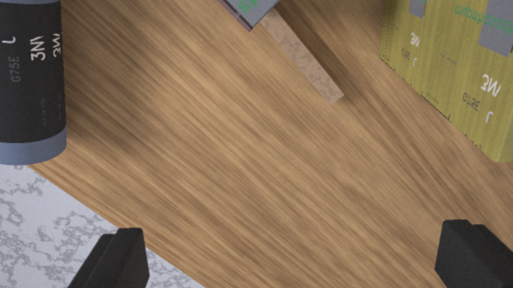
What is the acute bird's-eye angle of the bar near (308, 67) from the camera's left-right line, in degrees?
49 deg

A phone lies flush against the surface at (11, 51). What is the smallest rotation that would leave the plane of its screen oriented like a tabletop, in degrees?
28 deg

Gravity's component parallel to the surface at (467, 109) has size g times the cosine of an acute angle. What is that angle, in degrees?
0 deg

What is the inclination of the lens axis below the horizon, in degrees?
62 deg

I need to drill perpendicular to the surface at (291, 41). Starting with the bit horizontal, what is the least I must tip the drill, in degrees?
90 deg

